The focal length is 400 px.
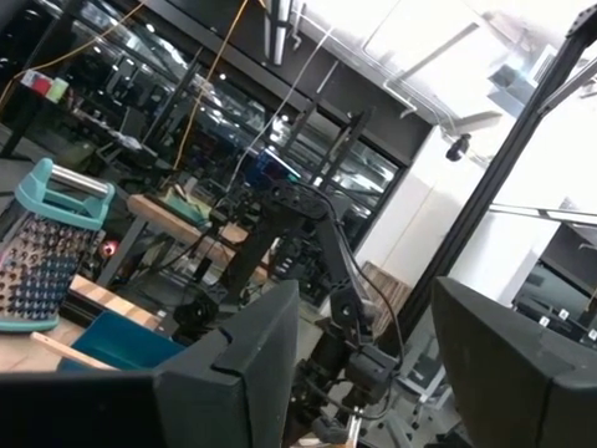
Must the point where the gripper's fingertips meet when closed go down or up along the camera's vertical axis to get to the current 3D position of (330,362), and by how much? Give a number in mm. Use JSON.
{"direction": "down", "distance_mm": 201}

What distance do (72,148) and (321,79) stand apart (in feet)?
9.077

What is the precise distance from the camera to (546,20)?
100.75 inches

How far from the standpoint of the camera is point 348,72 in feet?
15.885

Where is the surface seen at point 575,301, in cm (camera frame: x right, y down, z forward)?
(348.9, 98.0, 475.0)

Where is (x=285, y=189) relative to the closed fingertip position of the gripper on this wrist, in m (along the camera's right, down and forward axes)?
(-0.042, -0.083, 0.642)

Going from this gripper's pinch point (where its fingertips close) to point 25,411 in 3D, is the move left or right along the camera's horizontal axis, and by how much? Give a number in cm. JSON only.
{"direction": "left", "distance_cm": 4.4}

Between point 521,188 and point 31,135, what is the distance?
4847 mm

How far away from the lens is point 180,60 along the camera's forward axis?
458.4 centimetres

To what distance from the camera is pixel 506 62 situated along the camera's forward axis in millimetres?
2754

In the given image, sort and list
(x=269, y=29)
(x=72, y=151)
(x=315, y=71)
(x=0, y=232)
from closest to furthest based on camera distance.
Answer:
(x=0, y=232)
(x=269, y=29)
(x=72, y=151)
(x=315, y=71)

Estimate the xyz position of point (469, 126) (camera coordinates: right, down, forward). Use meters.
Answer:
(1.953, -1.115, 4.441)

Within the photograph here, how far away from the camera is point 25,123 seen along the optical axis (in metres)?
4.206

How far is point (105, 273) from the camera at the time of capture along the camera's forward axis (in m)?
2.155

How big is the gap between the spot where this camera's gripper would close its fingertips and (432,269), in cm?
73.4

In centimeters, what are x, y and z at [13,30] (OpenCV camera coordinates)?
(-293.3, -199.9, 441.7)

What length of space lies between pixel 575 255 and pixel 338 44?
155.81 inches

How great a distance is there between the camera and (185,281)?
120.91 inches

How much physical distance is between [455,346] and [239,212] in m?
2.180

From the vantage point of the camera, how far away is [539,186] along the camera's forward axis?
3.587 m

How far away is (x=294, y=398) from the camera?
2.079 ft

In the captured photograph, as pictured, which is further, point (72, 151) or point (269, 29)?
point (72, 151)

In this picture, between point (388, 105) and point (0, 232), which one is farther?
point (388, 105)

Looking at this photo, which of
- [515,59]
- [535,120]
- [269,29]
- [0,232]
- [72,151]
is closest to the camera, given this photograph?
[0,232]

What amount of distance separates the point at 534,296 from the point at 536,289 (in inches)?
3.90

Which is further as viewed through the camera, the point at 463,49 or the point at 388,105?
the point at 388,105

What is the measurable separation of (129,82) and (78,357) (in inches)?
181.84
